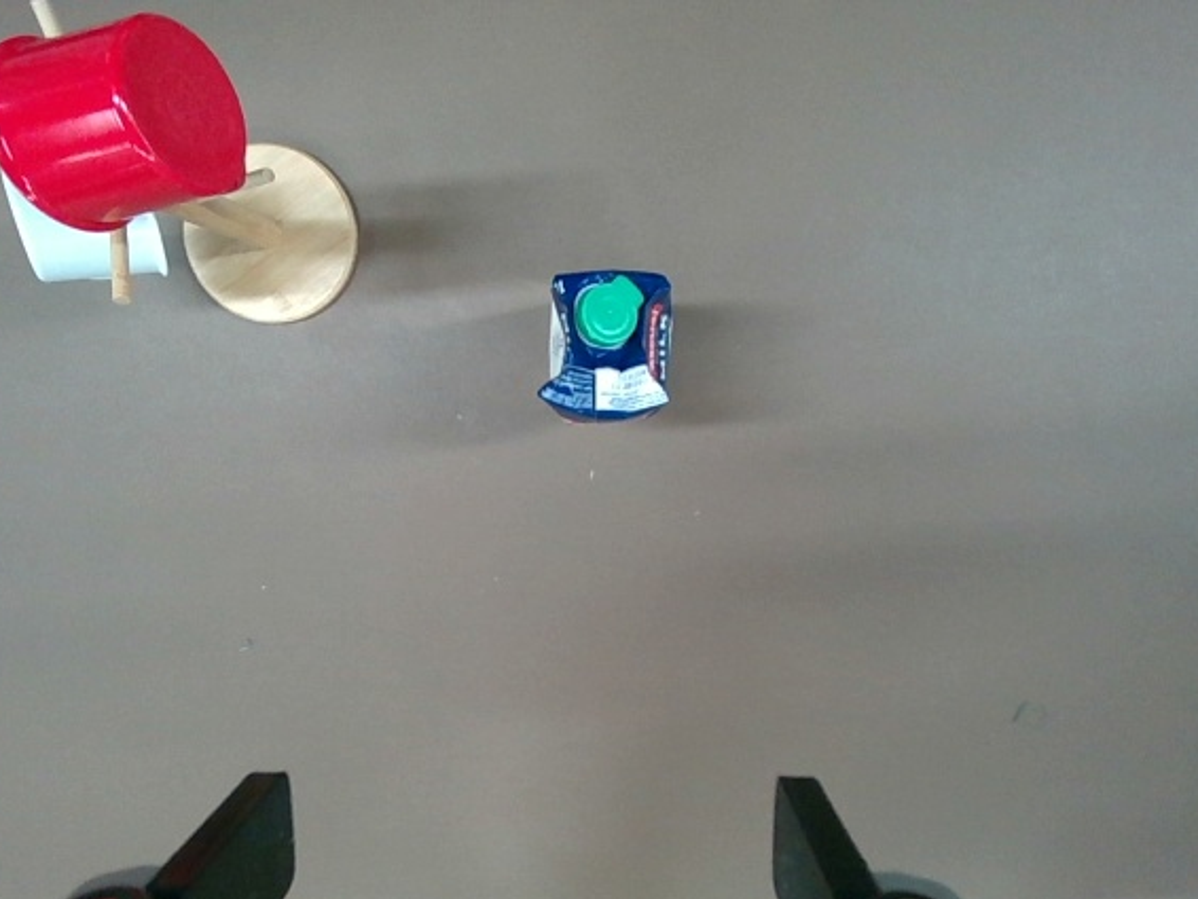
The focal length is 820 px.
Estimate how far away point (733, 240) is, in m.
0.596
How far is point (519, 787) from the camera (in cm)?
67.9
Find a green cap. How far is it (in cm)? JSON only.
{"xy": [608, 305], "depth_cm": 41.8}
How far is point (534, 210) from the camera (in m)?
0.594
